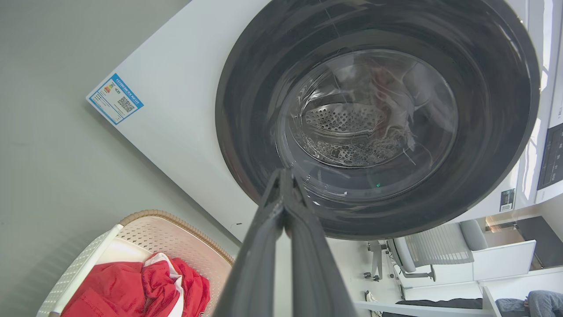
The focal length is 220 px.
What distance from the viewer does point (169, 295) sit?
1.349 feet

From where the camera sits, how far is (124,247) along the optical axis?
41.9 centimetres

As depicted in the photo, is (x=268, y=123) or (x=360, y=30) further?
(x=268, y=123)

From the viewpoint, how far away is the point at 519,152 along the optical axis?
301 millimetres

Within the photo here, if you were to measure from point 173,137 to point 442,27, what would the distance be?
47.6 cm

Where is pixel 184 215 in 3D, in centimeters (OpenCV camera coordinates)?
(-27.7, 13.2, 60.3)

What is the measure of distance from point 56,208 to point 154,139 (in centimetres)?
20.9

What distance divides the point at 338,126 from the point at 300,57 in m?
0.157

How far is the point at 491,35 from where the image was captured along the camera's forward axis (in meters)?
0.243

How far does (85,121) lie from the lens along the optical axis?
444mm

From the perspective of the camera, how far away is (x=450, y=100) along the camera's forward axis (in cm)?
31.0

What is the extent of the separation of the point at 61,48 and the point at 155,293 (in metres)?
0.550

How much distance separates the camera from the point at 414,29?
262mm

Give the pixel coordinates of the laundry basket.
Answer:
[175, 238]

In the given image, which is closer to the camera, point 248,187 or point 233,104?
point 233,104

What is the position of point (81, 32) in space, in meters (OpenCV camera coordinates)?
(-0.473, -0.318, 0.474)

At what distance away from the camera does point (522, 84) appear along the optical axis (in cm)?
25.1

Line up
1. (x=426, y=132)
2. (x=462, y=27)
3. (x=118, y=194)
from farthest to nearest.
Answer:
(x=118, y=194) > (x=426, y=132) > (x=462, y=27)
